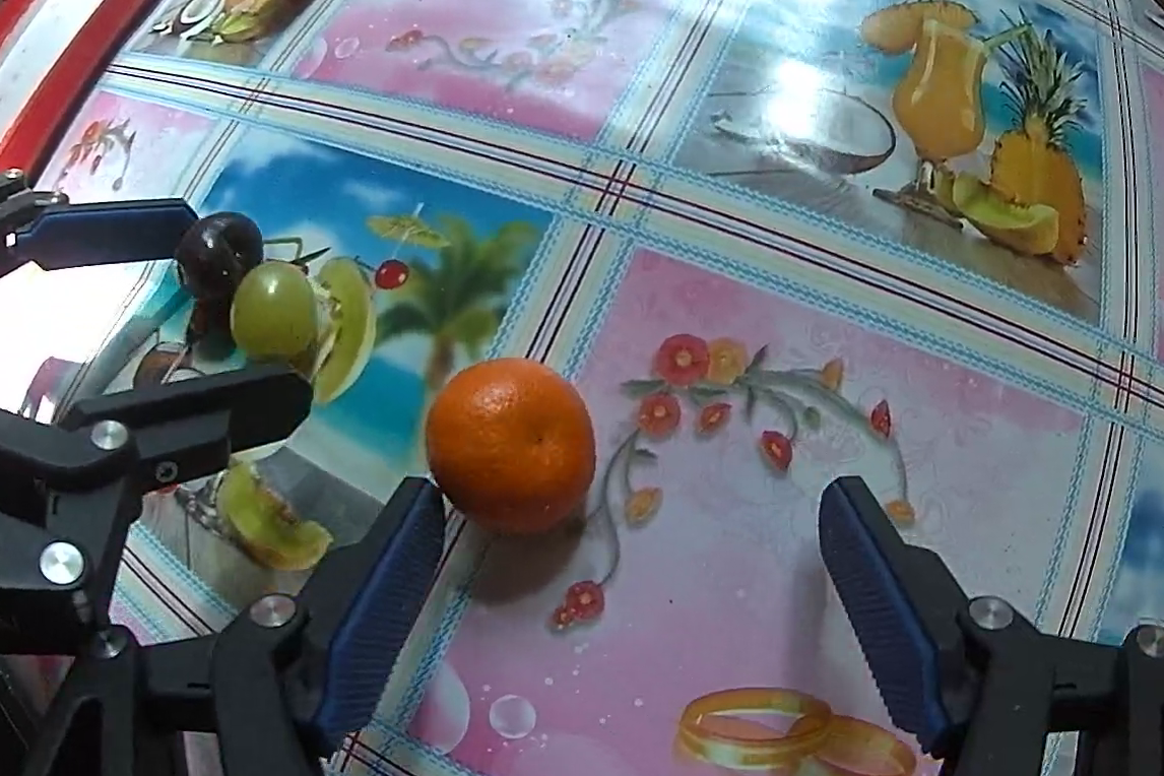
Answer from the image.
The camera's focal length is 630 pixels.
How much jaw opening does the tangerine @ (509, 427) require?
Around 0.033 m
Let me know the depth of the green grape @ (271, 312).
Around 0.136 m
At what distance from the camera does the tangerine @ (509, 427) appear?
Around 0.112 m
